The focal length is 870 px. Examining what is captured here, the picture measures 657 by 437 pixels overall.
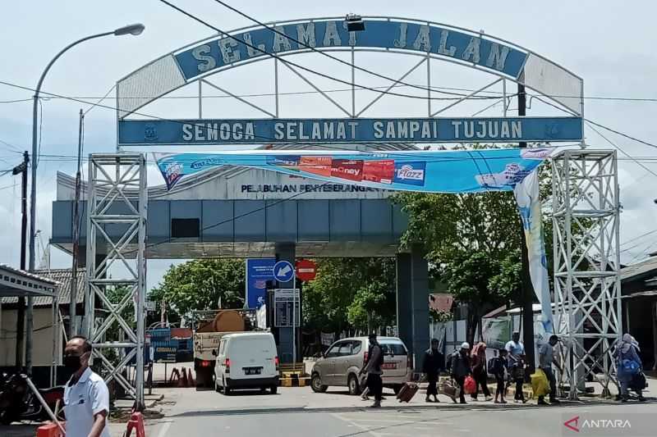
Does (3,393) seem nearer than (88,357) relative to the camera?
No

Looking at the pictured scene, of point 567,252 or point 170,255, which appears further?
point 170,255

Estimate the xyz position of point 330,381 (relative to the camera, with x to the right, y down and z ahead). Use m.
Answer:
(0.06, 5.07, 27.06)

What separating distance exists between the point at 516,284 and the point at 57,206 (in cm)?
1768

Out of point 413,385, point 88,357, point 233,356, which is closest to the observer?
point 88,357

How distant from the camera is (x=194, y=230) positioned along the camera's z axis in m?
32.9

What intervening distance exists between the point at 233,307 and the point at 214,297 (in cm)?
215

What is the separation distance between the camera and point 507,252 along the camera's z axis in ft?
104

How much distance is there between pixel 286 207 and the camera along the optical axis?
113 feet

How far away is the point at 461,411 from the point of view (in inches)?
752

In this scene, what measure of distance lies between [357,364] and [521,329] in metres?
9.16

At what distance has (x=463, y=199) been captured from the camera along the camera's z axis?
103 ft

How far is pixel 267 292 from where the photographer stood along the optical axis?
3503 centimetres

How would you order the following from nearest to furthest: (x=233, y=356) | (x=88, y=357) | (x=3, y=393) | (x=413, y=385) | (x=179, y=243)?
1. (x=88, y=357)
2. (x=3, y=393)
3. (x=413, y=385)
4. (x=233, y=356)
5. (x=179, y=243)

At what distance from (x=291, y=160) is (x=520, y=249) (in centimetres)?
1264

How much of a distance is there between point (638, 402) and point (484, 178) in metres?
6.57

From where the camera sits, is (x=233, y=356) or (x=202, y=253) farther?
(x=202, y=253)

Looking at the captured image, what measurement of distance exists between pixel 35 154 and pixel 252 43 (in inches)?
229

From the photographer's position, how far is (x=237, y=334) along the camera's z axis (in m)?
28.0

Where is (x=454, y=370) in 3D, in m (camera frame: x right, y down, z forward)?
(3.18, 3.86, 22.02)

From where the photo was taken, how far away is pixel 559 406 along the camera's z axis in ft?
65.5

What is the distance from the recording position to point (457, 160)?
22.5 m

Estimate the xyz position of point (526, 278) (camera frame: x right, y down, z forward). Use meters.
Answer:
(6.01, 1.82, 26.53)
